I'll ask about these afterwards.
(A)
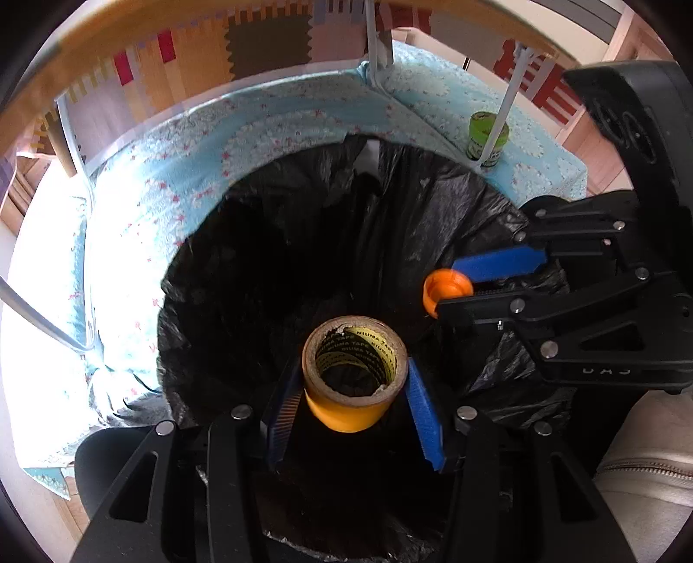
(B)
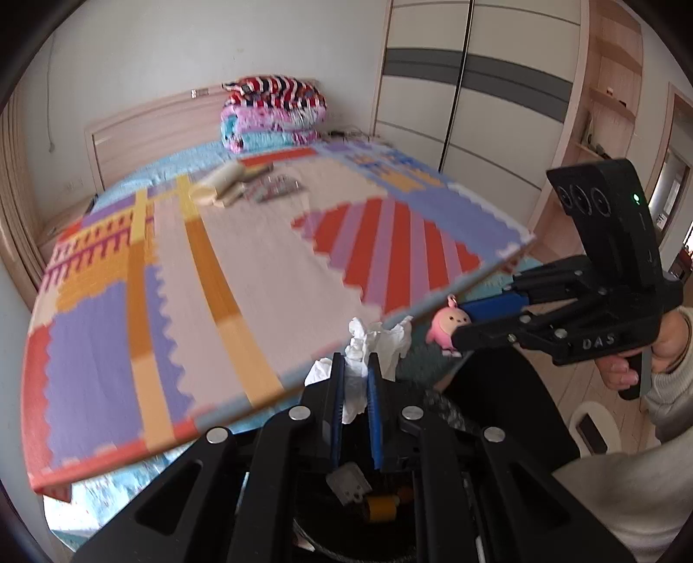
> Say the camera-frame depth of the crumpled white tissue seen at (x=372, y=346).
Estimated at 12.5 centimetres.
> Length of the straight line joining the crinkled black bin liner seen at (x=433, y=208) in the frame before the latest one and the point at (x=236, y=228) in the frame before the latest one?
That's roughly 12.2 centimetres.
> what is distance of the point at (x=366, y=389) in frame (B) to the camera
About 11.7 centimetres from the camera.
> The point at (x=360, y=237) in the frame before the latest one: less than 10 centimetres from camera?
No.
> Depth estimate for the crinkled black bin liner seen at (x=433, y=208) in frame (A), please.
That's 16.4 centimetres.
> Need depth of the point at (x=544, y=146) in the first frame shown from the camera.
About 50.3 centimetres from the camera.
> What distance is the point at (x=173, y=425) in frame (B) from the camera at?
Maybe 13.6 centimetres.
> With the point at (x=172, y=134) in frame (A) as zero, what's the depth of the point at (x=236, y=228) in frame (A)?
-21.5 centimetres.
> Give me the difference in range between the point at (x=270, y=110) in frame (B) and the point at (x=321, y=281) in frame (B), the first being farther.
Looks like 99.7 centimetres.
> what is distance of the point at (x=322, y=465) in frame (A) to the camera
Its depth is about 15.1 centimetres.
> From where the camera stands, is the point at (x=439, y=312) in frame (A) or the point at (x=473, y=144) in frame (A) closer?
Looks like the point at (x=439, y=312) in frame (A).
